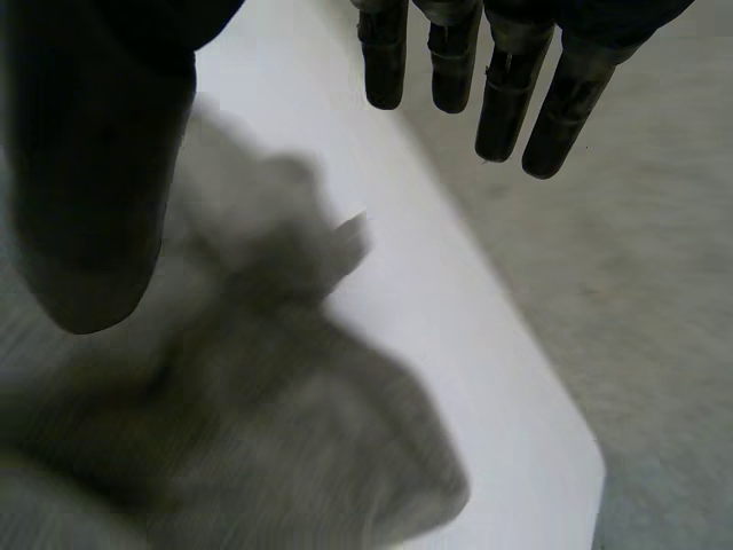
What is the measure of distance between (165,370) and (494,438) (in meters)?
0.361

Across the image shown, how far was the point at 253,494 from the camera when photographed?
276 millimetres

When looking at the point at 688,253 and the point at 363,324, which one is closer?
the point at 363,324

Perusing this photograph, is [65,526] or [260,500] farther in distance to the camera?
[260,500]

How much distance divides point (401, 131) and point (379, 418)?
1.666 ft

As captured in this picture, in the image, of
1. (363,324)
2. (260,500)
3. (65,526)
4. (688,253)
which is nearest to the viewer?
(65,526)

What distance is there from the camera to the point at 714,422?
1.940 feet

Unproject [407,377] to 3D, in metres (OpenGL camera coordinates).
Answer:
(0.042, -0.101, -0.429)

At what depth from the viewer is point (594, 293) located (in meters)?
0.641

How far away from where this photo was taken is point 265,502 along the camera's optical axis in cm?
27.8

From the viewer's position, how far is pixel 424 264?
0.576 meters

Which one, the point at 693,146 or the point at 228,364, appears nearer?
the point at 228,364

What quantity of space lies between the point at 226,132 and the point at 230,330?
20.6 cm

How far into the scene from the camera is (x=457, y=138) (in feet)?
2.303

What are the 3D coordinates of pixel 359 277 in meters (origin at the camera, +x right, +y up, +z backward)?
(-0.003, -0.007, -0.459)

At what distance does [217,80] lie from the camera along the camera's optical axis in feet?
1.509

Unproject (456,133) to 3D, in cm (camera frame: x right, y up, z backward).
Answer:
(14.6, 21.4, -70.1)

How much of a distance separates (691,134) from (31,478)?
69.6 cm

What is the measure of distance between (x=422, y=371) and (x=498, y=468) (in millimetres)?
134

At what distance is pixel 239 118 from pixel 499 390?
429mm

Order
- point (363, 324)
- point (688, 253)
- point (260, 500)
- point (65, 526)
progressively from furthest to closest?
point (688, 253), point (363, 324), point (260, 500), point (65, 526)

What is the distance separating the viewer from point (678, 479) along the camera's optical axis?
2.067ft

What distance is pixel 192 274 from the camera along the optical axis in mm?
317
